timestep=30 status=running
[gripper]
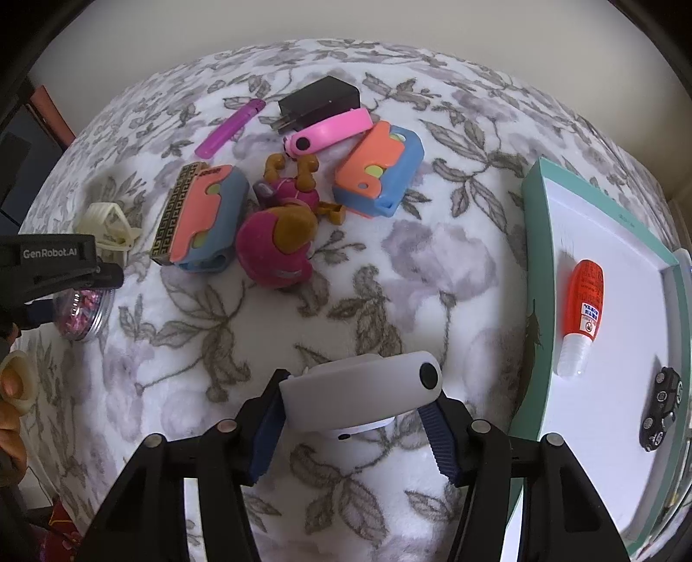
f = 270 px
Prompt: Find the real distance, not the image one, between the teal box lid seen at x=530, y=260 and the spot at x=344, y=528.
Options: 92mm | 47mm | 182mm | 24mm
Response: 182mm

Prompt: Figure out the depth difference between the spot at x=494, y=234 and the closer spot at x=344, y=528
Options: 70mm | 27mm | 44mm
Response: 44mm

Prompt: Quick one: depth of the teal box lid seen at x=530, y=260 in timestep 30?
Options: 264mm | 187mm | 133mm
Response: 133mm

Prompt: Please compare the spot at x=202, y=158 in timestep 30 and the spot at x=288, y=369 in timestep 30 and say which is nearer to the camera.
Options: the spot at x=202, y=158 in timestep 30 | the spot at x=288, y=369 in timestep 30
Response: the spot at x=288, y=369 in timestep 30

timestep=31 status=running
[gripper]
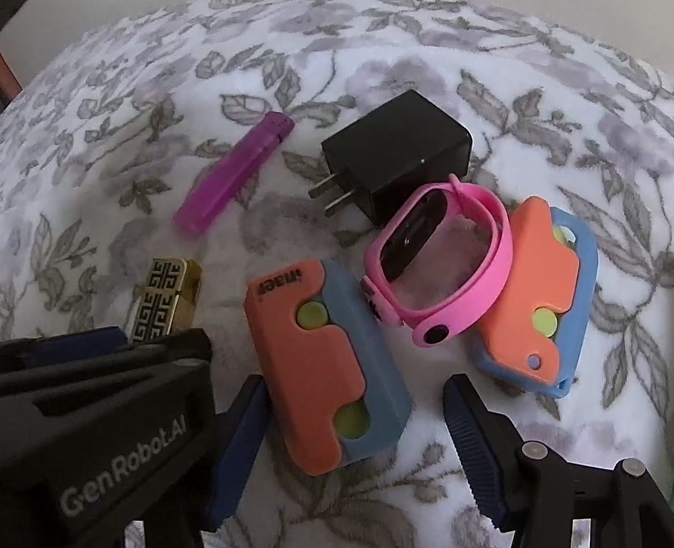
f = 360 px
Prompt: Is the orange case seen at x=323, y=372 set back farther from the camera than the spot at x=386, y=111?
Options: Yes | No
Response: No

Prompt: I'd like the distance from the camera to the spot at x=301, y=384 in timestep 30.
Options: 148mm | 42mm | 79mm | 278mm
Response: 79mm

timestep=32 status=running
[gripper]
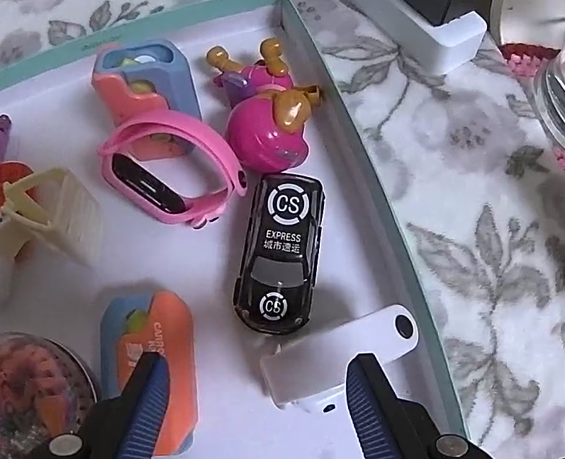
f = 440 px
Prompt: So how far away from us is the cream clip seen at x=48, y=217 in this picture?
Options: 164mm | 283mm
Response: 164mm

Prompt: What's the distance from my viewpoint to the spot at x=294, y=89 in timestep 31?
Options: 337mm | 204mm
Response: 204mm

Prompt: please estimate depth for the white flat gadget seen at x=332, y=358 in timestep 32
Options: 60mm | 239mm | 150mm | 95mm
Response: 150mm

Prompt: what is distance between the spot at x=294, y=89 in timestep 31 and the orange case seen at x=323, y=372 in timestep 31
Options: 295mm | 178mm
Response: 178mm

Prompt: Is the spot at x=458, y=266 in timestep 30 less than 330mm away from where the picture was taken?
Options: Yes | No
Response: Yes

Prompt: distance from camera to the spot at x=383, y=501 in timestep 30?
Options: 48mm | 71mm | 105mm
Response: 105mm

